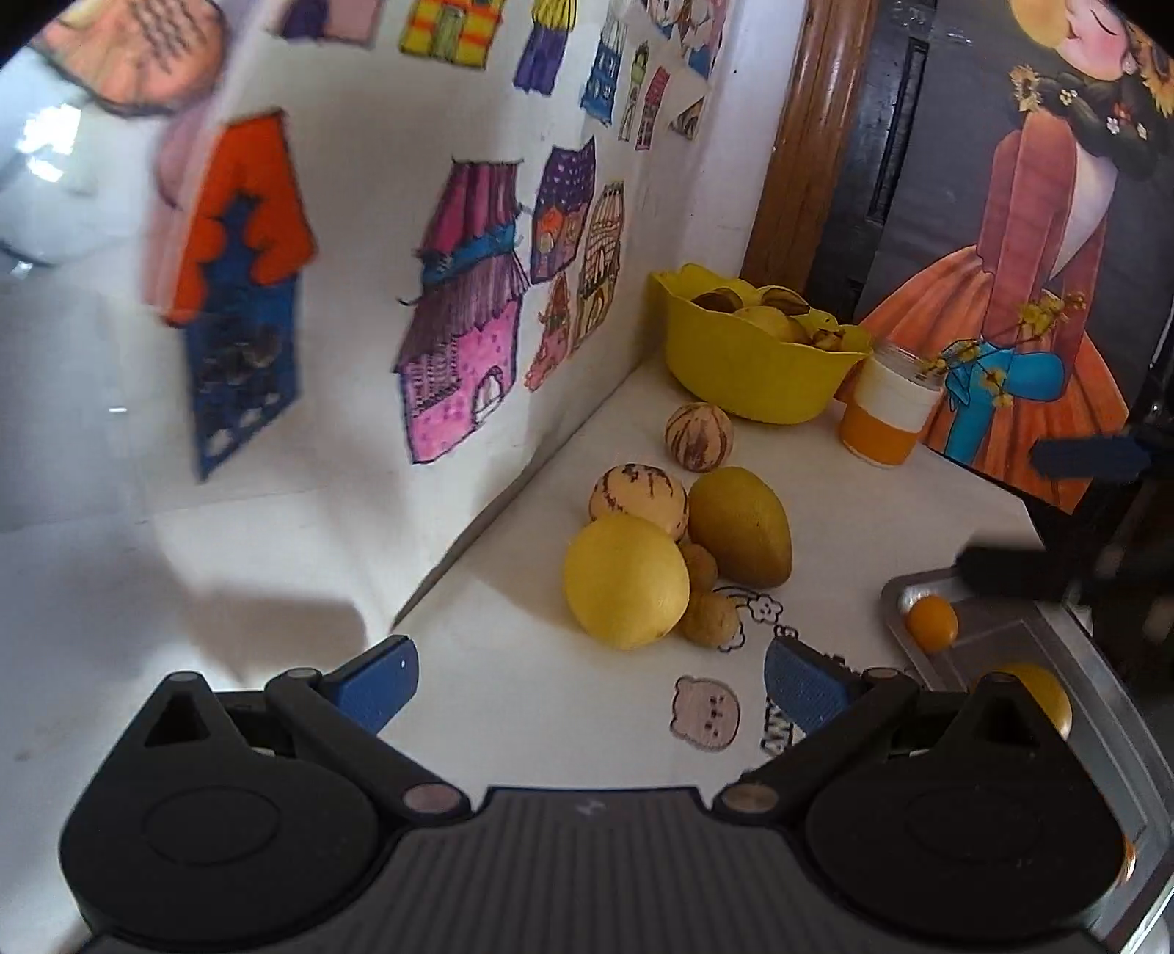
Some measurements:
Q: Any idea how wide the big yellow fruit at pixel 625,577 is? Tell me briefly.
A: Looks like 5.3 cm.
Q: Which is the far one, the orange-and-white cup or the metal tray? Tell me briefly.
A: I think the orange-and-white cup.
